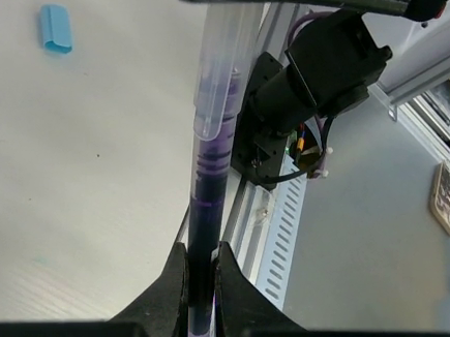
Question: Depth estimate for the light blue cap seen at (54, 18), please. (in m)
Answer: 0.337 metres

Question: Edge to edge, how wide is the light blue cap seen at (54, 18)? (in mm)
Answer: 23 millimetres

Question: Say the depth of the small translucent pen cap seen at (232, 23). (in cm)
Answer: 8.1 centimetres

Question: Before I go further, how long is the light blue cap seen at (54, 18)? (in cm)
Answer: 4.2 centimetres

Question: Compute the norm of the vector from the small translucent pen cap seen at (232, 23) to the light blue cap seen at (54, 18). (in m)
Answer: 0.311 metres

